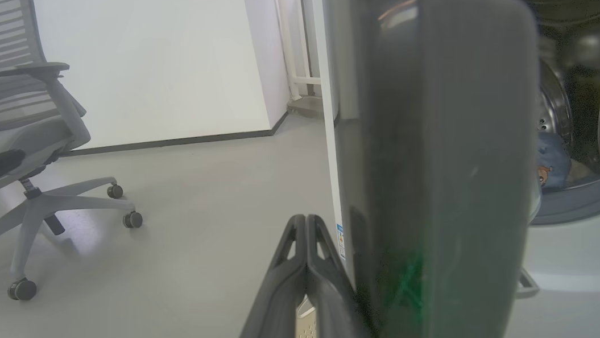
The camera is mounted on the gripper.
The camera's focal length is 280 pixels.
(1) Looking at this photo, what's the depth of the surface at (x=532, y=250)? Answer in millimeters. Return JSON.
Solution: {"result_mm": 322}
(2) Measure the straight-line distance from the surface at (x=124, y=212) to the surface at (x=71, y=254). Answer in millimeters. Return JSON.
Solution: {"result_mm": 247}
(3) Which has the lower depth value, the surface at (x=124, y=212) or the surface at (x=71, y=254)? Return JSON.
Solution: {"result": "surface at (x=71, y=254)"}
(4) Between the surface at (x=107, y=191) and the surface at (x=590, y=293), what's the distance? Answer in millimeters. Return JSON.
Solution: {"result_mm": 1518}
(5) Which one is closer to the lens, the surface at (x=590, y=293) or the surface at (x=109, y=8), in this image? Return JSON.
Solution: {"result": "surface at (x=590, y=293)"}
